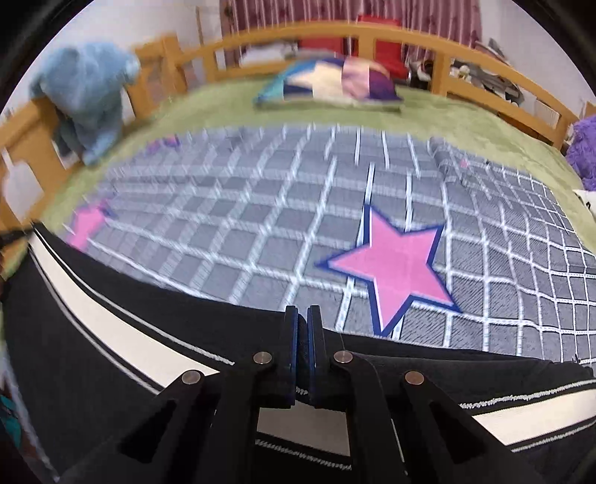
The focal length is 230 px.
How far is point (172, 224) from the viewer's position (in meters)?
0.235

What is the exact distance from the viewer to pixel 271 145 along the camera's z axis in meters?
0.320

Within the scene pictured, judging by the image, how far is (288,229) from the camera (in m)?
0.212

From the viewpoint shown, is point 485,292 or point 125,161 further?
point 125,161

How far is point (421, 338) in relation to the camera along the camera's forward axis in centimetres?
14.5

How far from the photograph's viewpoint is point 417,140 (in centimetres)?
32.1

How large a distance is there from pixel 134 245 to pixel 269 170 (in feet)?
0.620

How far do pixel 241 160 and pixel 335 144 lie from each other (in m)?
0.142

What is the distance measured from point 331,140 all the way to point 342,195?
0.513 feet

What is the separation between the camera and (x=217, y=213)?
23.6cm

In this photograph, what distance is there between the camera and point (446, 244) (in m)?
0.188

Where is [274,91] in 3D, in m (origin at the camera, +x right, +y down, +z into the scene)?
(-0.068, -0.403, 0.461)

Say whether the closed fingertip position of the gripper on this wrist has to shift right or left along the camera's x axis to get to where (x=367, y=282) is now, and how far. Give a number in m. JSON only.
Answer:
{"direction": "right", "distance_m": 0.050}

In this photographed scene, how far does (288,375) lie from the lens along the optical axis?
0.071 m

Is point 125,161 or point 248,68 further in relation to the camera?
point 248,68

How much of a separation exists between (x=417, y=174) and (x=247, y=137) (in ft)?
0.915

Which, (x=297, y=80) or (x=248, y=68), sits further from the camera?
(x=248, y=68)

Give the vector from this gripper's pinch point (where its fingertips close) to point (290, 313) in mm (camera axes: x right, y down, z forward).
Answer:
(-7, -8, -23)

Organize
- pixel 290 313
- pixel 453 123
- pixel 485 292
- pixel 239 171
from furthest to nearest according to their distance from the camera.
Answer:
pixel 453 123
pixel 239 171
pixel 485 292
pixel 290 313

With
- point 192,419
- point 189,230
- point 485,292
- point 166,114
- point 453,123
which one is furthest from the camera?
point 166,114

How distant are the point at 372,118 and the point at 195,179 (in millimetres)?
366

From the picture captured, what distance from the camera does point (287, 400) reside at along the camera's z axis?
63 mm

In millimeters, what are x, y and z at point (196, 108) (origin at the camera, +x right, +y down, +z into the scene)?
(-356, -489, 600)

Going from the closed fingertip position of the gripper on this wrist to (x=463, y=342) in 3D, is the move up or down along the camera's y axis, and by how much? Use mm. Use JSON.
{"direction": "down", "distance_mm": 32}

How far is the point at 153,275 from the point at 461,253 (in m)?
0.302

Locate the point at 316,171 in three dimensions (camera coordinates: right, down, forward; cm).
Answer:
(1.7, -9.8, 25.8)

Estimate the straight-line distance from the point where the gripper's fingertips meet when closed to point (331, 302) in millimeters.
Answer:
46
